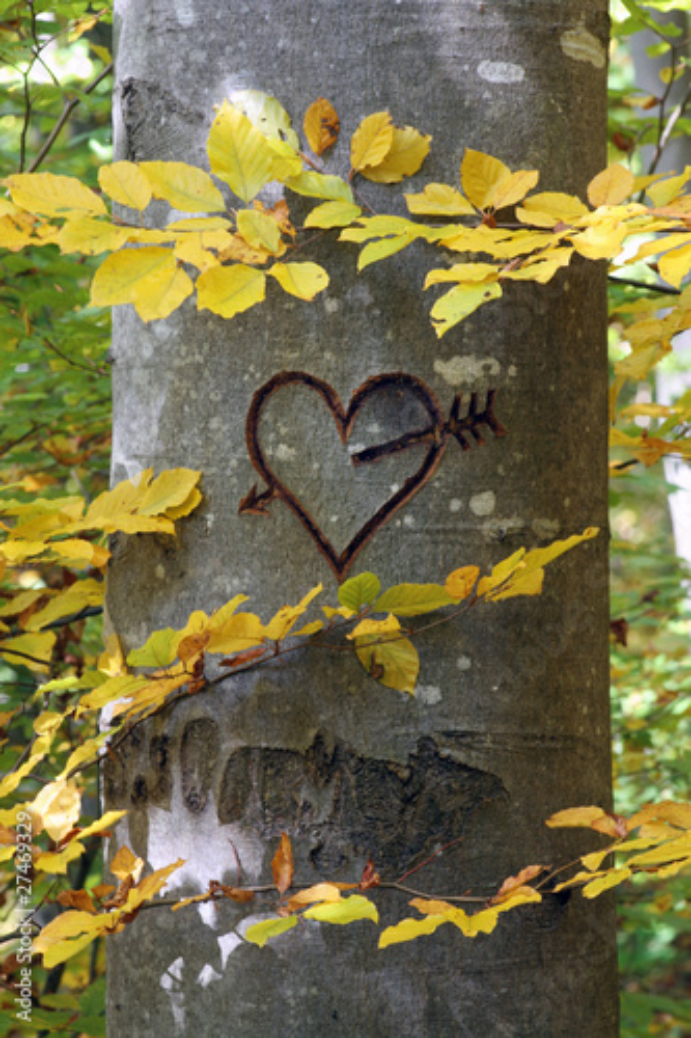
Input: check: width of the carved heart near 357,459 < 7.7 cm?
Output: no
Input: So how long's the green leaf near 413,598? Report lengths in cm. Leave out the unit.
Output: 6.2
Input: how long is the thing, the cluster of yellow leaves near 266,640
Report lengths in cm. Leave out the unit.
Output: 46.1
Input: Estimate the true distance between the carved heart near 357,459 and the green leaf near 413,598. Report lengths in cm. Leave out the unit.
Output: 13.1
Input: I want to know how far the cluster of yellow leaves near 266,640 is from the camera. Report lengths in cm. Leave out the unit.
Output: 116.5
